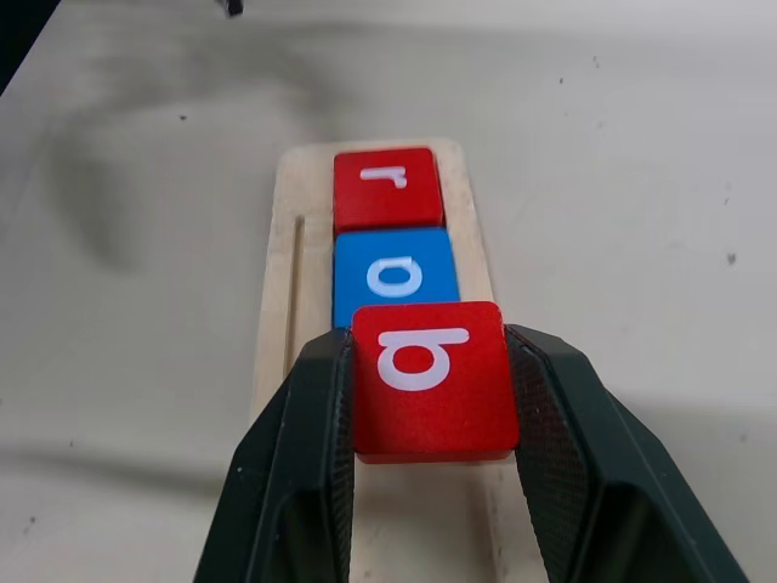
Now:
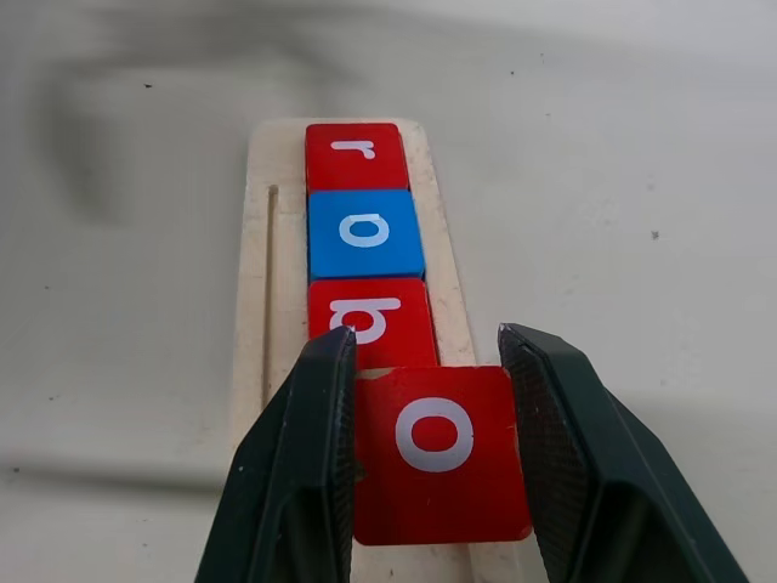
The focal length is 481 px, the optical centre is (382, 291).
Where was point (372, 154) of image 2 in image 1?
[403, 182]
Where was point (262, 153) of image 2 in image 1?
[289, 182]
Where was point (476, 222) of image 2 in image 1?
[517, 247]
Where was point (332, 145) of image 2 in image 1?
[361, 174]
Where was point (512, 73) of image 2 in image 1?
[558, 76]
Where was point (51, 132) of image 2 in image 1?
[87, 173]
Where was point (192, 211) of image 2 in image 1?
[217, 247]
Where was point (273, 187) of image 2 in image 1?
[300, 218]
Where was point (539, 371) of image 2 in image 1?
on the gripper
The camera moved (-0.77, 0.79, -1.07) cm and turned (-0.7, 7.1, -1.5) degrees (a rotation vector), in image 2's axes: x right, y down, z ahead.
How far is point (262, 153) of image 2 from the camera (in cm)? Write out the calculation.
Same point in image 1: (289, 182)
Lens distortion: small
Without the rotation = (289, 182) rotated by (0.7, -7.1, 1.5) degrees = (228, 169)
Shift in x = 228 - 262 = -34 px
Pixels from centre = 228 - 382 = -154 px
Depth = (focal length × move right - pixels from centre × move ahead) / shift = (481 × (-0.77) - (-154) × (-1.07)) / (-34) = (-370.37 - 164.78) / (-34) = -535.15 / (-34) = 15.7 cm
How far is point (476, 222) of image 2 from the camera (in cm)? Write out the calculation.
Same point in image 1: (517, 247)
Lens distortion: small
Without the rotation = (517, 247) rotated by (0.7, -7.1, 1.5) degrees = (456, 245)
Shift in y = 245 - 222 = 23 px
Pixels from centre = 245 - 291 = -46 px
Depth = (focal length × move down - pixels from centre × move ahead) / shift = (481 × 0.79 - (-46) × (-1.07)) / 23 = (379.99 - 49.22) / 23 = 330.77 / 23 = 14.4 cm
